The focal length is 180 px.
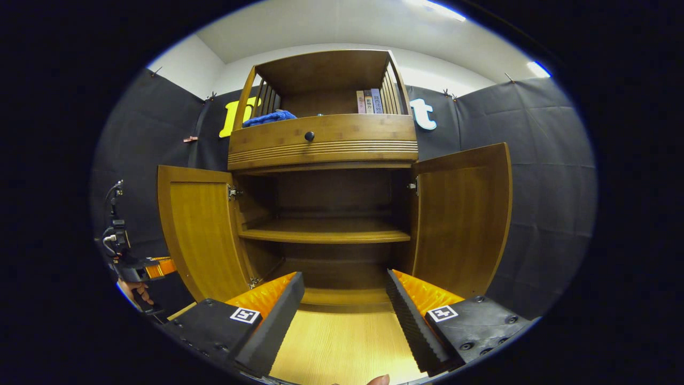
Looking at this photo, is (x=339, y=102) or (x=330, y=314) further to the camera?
(x=339, y=102)

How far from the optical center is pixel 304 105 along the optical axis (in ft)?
2.626

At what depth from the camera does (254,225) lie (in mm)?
560

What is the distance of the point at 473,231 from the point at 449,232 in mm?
74

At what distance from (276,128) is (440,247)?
53.4 centimetres

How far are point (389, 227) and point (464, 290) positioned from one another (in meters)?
0.377

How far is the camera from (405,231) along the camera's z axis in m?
0.510

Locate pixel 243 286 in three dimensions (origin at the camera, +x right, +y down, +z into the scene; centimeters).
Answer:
(-32.5, 33.0, 41.3)

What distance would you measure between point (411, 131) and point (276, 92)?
2.500 feet

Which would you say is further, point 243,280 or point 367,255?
point 367,255

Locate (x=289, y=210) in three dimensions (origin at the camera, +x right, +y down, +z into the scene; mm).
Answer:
(-270, 81, 821)

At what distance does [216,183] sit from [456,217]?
557mm

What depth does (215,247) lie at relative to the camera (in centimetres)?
33.1

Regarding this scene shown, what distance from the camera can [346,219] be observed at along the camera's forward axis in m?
0.717

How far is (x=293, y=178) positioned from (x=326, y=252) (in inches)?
17.59

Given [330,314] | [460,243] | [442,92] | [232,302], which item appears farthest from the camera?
[442,92]

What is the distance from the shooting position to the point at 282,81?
24.50 inches

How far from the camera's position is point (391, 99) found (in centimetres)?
58.8

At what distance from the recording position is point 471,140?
913mm

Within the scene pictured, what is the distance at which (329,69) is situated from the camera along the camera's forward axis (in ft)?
1.879

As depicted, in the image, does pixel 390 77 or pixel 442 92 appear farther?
pixel 442 92

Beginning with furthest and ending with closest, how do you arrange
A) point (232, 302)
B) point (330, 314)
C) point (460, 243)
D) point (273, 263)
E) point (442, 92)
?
point (442, 92)
point (273, 263)
point (330, 314)
point (460, 243)
point (232, 302)

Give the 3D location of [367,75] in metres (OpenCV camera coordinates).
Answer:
(0.118, -0.667, 0.627)
